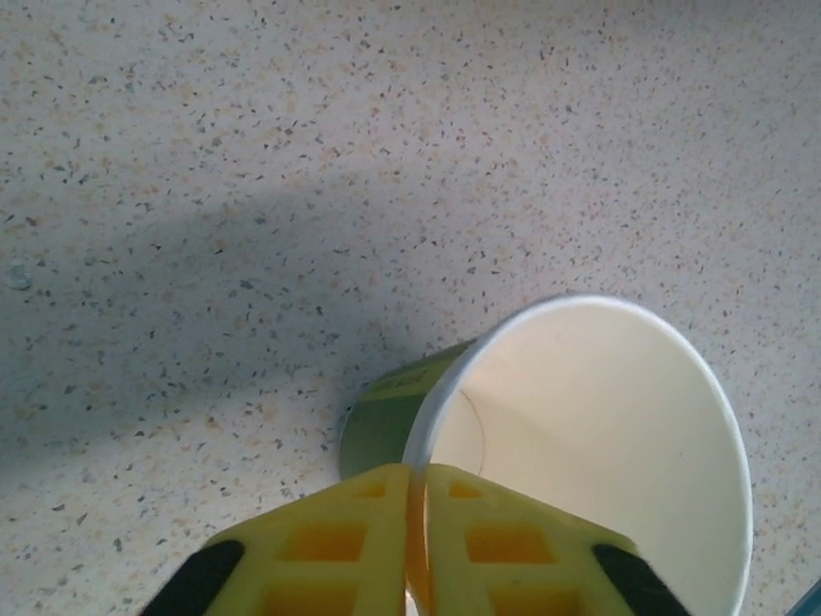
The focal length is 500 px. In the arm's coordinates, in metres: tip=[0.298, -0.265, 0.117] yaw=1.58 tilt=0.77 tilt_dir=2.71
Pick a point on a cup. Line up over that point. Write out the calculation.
Cup: at (583, 404)
Spot straight below the gripper: (312, 449)
Error right in the picture ≈ 0.066 m
Error up in the picture ≈ 0.016 m
Picture right, in the arm's axes = (cos(yaw), sin(yaw)) = (cos(1.58), sin(1.58)) = (-0.009, 1.000)
Picture up, in the arm's axes = (-sin(yaw), cos(yaw)) = (-1.000, -0.009)
Move = error right * picture right + error up * picture up = 0.066 * (-0.009, 1.000) + 0.016 * (-1.000, -0.009) = (-0.017, 0.066) m
Target = tip + move = (0.298, -0.265) + (-0.017, 0.066) = (0.281, -0.199) m
Length of the move = sqrt((-0.017)^2 + 0.066^2) = 0.068 m
Lined up to begin with (within 0.02 m)? 0.068 >= 0.02, so no
